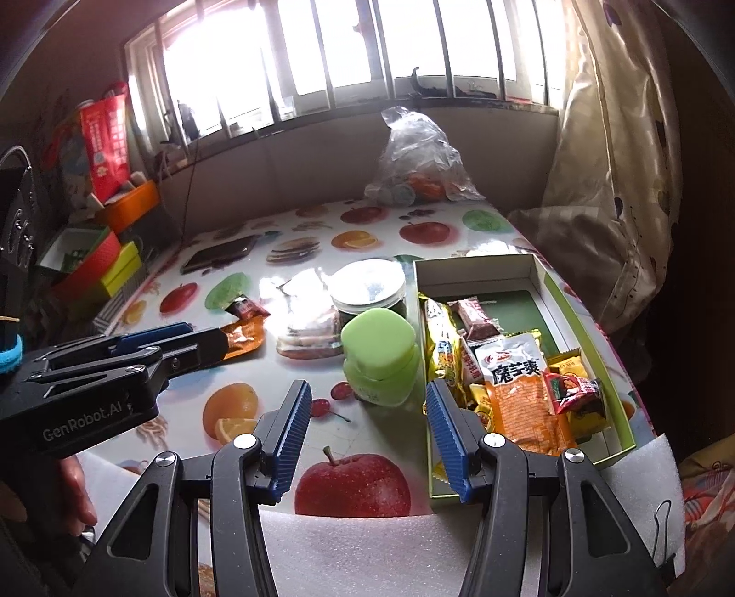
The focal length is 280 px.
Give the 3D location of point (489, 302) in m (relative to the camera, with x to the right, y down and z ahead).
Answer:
(0.133, -0.011, 0.285)

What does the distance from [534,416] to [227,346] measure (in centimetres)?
19.4

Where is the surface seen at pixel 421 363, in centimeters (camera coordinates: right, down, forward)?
(4.2, 3.8, 20.8)

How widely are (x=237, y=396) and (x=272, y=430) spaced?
193 millimetres

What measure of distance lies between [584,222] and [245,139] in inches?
31.79

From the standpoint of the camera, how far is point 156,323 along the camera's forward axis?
0.371 meters

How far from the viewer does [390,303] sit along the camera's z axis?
0.234 meters

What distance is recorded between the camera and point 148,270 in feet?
1.821

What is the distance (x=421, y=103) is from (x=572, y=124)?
1.253 feet

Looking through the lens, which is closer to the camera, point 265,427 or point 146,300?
point 265,427

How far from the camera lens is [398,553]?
0.127 metres

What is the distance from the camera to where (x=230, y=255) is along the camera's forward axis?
48.3cm

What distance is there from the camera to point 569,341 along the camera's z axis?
21.3 centimetres

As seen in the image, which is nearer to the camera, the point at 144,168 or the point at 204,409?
the point at 204,409

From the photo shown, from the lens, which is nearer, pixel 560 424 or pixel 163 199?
pixel 560 424

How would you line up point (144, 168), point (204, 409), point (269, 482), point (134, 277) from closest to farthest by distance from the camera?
point (269, 482) < point (204, 409) < point (134, 277) < point (144, 168)

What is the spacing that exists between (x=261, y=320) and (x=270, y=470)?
0.881ft

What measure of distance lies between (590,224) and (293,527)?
699mm

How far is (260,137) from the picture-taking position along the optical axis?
0.553 metres

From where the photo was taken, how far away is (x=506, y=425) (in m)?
0.162

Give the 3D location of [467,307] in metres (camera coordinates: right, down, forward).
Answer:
(0.096, -0.005, 0.257)

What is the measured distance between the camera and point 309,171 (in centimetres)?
60.5

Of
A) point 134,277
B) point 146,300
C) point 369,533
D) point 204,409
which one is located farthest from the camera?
point 134,277
